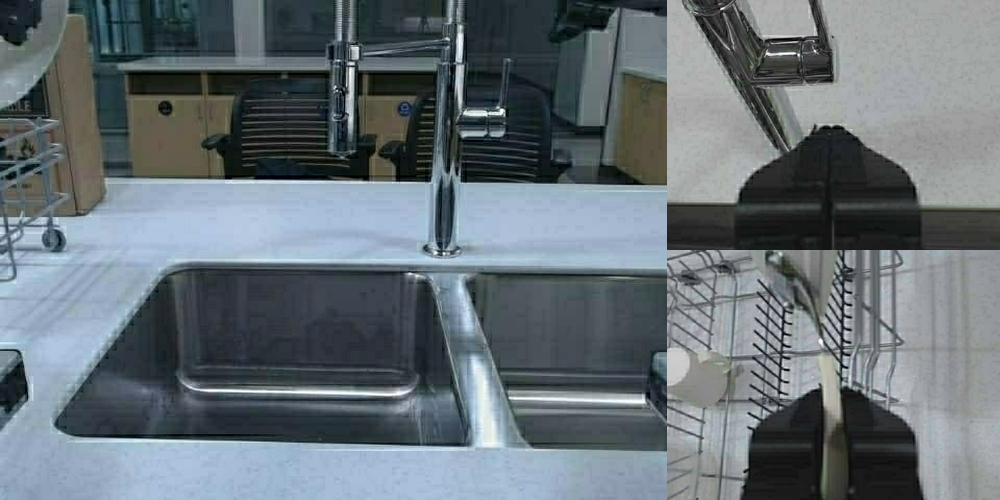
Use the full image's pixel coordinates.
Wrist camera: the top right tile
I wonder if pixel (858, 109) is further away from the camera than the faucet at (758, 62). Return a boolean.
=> true
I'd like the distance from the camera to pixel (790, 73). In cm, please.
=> That's 29.4 centimetres.
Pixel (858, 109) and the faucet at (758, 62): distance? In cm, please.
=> approx 12.0 centimetres
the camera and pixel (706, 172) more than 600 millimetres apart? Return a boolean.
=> false
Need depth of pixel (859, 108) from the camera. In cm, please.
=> It's about 38.6 centimetres away.
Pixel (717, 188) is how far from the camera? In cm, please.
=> Approximately 36.3 centimetres.
